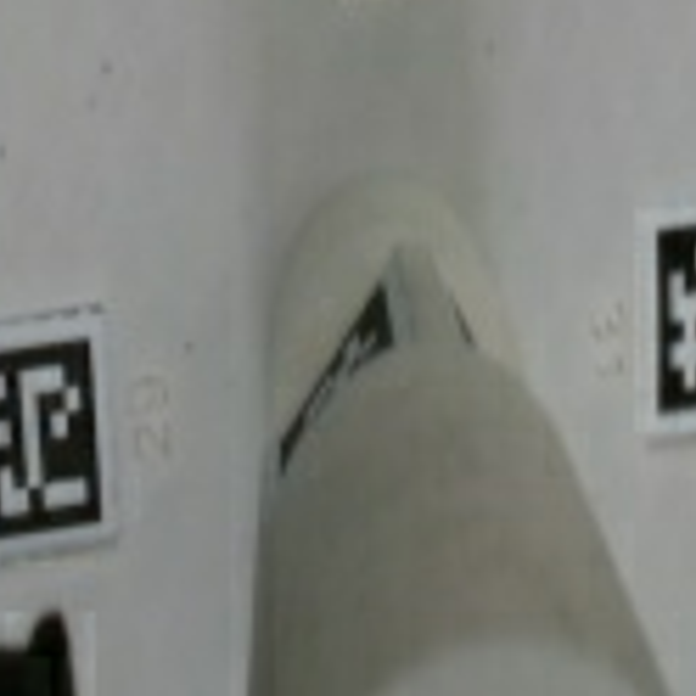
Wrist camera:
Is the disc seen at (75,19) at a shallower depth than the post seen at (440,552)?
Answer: No.
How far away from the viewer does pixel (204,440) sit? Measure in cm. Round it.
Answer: 16
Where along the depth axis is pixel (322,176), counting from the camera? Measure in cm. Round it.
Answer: 16
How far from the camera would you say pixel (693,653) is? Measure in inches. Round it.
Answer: 7
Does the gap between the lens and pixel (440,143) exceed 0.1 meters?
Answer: Yes.
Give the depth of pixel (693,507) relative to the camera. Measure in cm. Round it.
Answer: 17
